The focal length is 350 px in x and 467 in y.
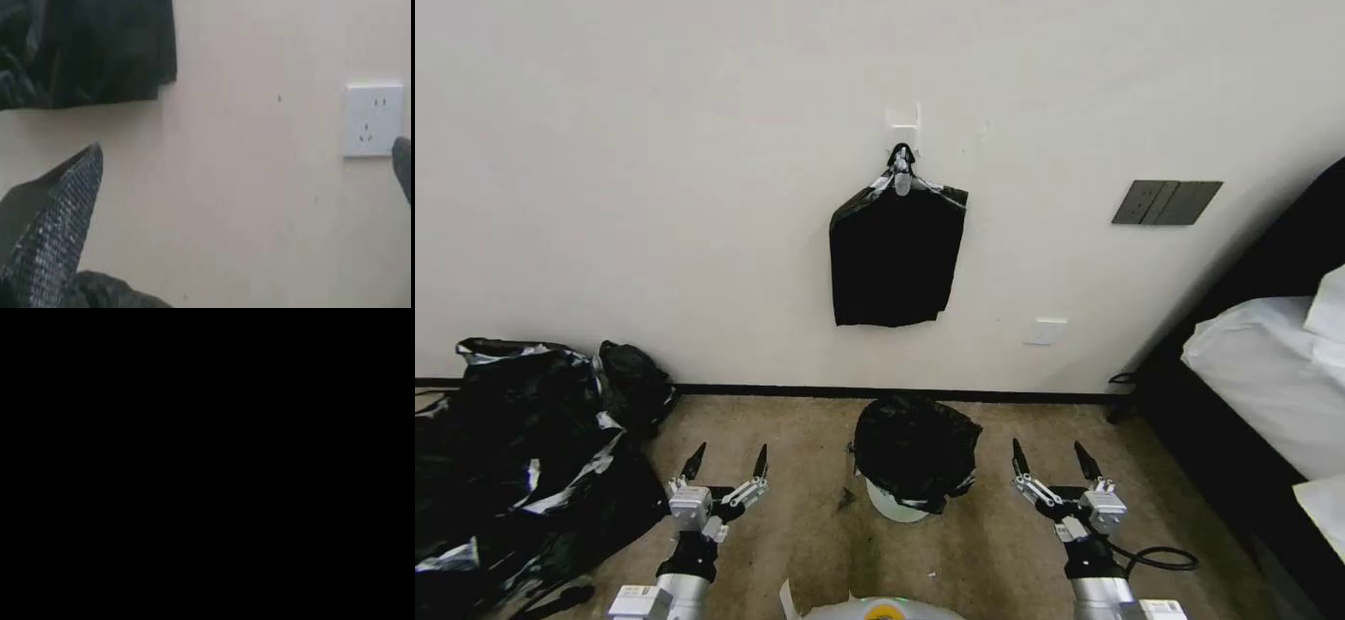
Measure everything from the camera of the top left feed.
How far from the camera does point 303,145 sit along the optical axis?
0.576m

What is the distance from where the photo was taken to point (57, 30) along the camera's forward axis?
1.570 feet

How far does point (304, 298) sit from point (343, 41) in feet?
1.197

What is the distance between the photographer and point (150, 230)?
631 mm

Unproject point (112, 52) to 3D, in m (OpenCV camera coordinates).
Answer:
(-0.132, -0.109, 0.495)

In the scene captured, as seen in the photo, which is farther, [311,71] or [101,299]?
[311,71]

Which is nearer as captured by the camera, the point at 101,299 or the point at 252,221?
the point at 101,299

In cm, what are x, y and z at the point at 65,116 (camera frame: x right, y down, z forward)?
(-23.2, -4.7, 58.1)

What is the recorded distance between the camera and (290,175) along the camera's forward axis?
592 millimetres

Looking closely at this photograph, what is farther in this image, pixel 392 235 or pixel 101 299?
pixel 392 235

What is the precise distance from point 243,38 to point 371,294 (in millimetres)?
442

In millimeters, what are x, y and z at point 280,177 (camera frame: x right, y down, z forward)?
(130, 30, 593)

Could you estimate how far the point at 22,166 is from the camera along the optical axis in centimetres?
61.0

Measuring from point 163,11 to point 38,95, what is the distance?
205mm

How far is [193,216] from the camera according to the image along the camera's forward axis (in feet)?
2.035

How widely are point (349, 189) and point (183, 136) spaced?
0.297 metres

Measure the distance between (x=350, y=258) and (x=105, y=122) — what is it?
476 millimetres

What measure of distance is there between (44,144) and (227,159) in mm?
314

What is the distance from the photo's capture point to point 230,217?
0.617m

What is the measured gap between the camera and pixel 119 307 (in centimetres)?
38.3

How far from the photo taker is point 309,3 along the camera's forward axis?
0.516 metres
